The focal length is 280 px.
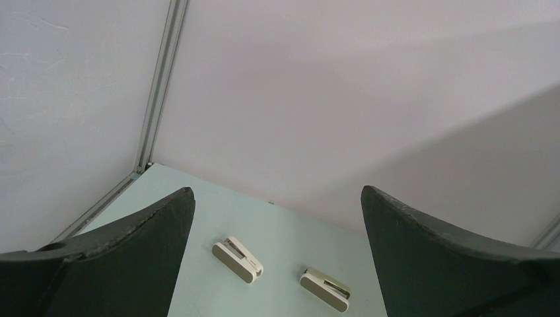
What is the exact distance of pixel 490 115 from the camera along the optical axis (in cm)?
71.1

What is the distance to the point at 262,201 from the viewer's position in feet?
2.62

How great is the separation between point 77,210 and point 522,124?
3.429ft

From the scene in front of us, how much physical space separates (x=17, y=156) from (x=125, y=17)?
0.27 meters

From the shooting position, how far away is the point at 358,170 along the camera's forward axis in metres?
0.77

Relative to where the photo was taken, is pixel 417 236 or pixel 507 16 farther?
pixel 507 16

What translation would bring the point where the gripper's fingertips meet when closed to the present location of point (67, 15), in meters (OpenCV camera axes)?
(-0.267, -0.198, 0.204)

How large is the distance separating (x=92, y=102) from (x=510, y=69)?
0.89 meters

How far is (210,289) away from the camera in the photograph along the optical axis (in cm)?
48.8

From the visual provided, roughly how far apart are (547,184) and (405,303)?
98.9cm

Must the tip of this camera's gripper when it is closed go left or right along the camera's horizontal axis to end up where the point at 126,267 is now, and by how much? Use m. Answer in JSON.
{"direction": "left", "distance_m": 0.044}

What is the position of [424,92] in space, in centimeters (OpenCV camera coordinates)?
(34.8, -16.4, 69.0)

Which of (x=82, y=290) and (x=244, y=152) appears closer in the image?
(x=82, y=290)

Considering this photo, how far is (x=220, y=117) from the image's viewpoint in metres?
0.72

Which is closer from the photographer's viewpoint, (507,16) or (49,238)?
(49,238)

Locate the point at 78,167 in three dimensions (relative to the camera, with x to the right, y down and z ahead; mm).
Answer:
(-360, 14, 498)

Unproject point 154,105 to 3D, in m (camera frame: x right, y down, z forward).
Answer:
(-0.315, -0.131, 0.697)

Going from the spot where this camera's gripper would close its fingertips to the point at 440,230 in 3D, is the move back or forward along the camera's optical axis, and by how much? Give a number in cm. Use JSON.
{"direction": "back", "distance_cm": 6.2}

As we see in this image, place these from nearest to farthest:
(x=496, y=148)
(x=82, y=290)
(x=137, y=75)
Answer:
(x=82, y=290) < (x=137, y=75) < (x=496, y=148)

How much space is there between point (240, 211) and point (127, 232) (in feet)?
2.12

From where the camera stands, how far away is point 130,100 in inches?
23.42

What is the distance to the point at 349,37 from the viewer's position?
2.114 feet

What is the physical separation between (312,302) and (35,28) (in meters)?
0.59

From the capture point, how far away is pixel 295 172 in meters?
0.78

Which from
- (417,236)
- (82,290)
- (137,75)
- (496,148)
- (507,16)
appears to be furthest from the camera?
(496,148)

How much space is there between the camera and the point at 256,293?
51.9cm

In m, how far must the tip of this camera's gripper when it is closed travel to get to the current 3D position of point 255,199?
0.66
